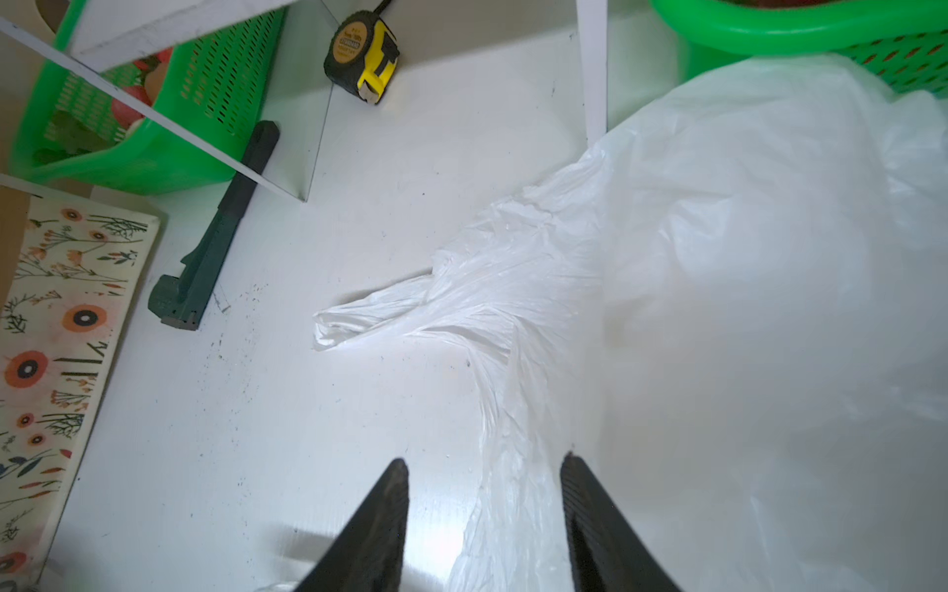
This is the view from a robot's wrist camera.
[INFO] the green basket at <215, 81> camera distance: 33 cm
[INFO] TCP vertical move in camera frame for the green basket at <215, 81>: up
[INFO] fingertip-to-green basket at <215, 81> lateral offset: 26 cm to the left
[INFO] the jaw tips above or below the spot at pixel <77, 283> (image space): below
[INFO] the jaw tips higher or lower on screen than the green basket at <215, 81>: lower
